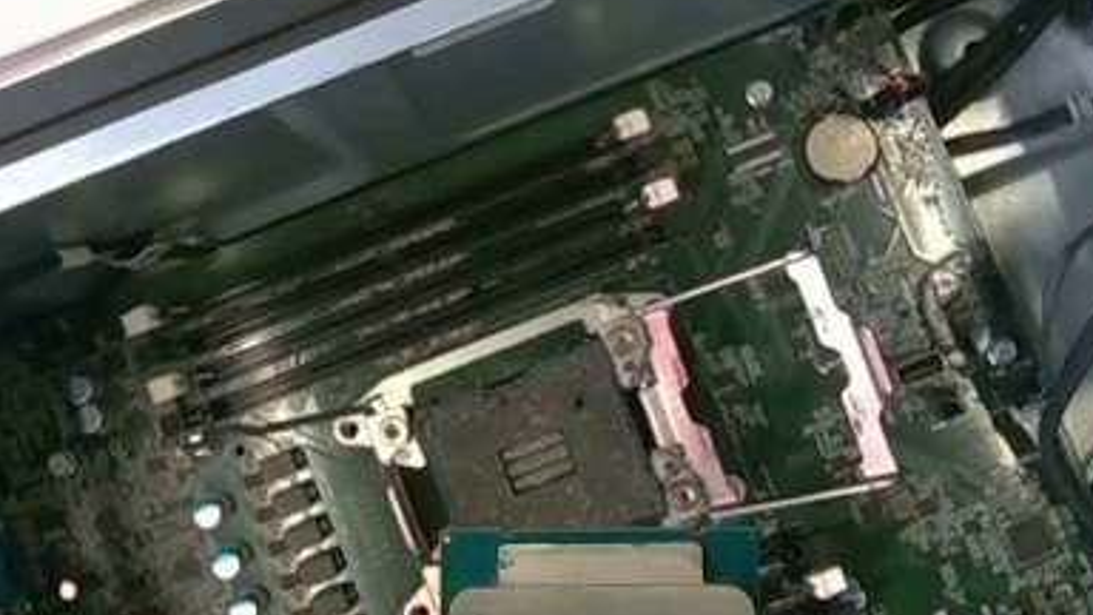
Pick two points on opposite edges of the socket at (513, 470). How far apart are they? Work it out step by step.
True size ≈ 5.9 cm
Endpoints: (442, 497), (639, 423)
Size in pixels = √((639 − 442)² + (497 − 423)²) = 210 px
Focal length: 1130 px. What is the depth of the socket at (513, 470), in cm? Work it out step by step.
Depth = focal length × true size ÷ size in pixels = 1130 × 5.9 ÷ 210 = 31.7 cm
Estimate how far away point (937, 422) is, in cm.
32.1
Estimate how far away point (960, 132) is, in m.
0.34
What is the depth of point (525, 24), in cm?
23.6
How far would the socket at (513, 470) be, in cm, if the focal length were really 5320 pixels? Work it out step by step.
Depth = focal length × true size ÷ size in pixels = 5320 × 5.9 ÷ 210 = 149.5 cm
